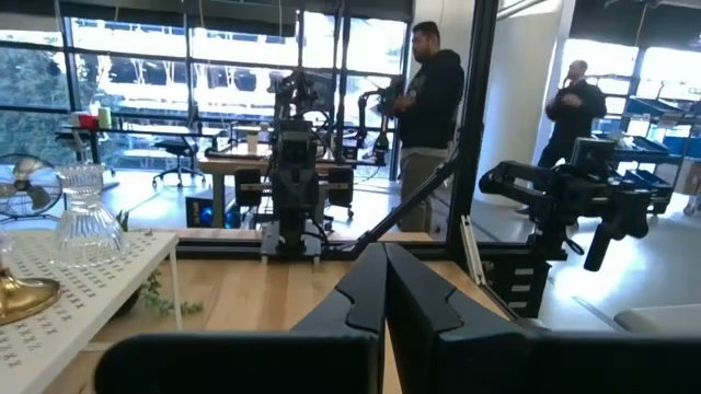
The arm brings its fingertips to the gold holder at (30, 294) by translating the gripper 25.9 cm left, 10.5 cm down and 13.2 cm forward.
